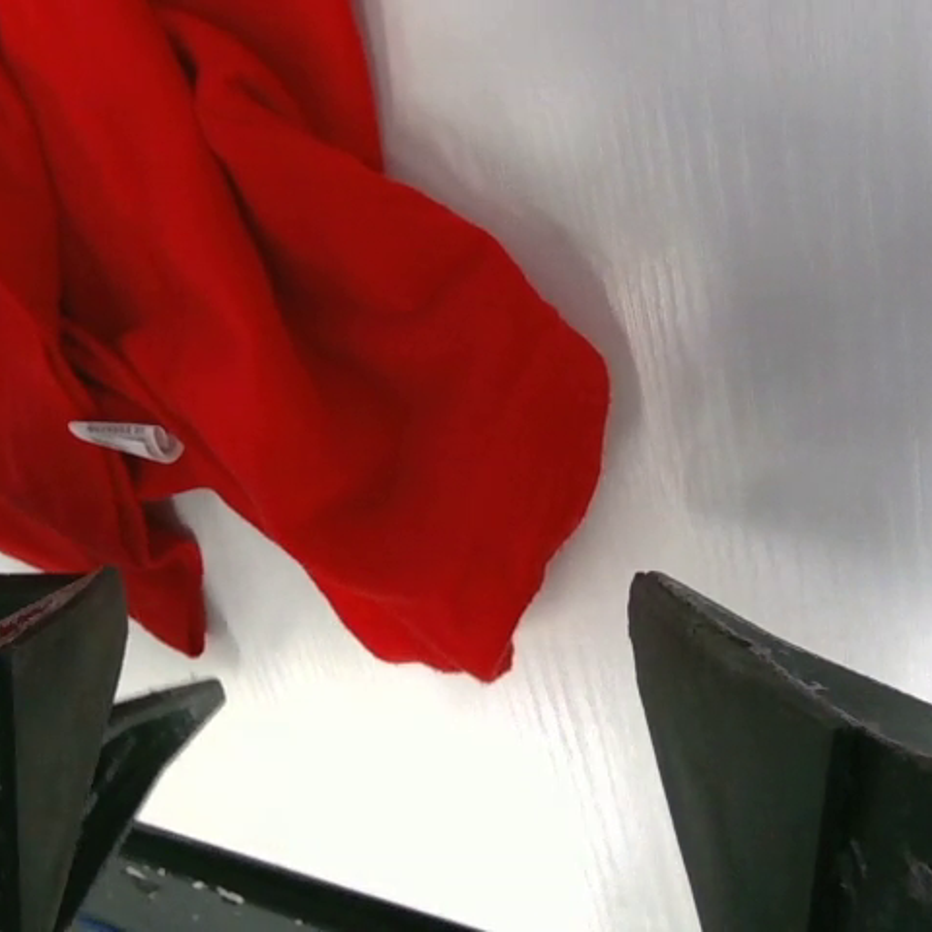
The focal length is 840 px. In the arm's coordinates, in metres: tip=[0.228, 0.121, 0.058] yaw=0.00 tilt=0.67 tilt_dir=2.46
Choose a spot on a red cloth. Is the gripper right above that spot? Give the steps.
Red cloth: pixel (0, 218)
Going straight down, the gripper lands at: (450, 521)
Error right in the image ≈ -0.120 m
Error up in the image ≈ 0.049 m
Image right, in the arm's axes = (cos(yaw), sin(yaw)) = (cos(0.00), sin(0.00)) = (1.000, 0.000)
Image up, in the arm's axes = (-sin(yaw), cos(yaw)) = (0.000, 1.000)
Move = error right × image right + error up × image up = -0.120 × (1.000, 0.000) + 0.049 × (0.000, 1.000) = (-0.120, 0.049) m
Target = tip + move = (0.228, 0.121) + (-0.120, 0.049) = (0.108, 0.170) m
Distance to move = √((-0.120)² + 0.049²) = 0.130 m
Lined up (within 0.02 m)? 0.130 ≥ 0.02, so no
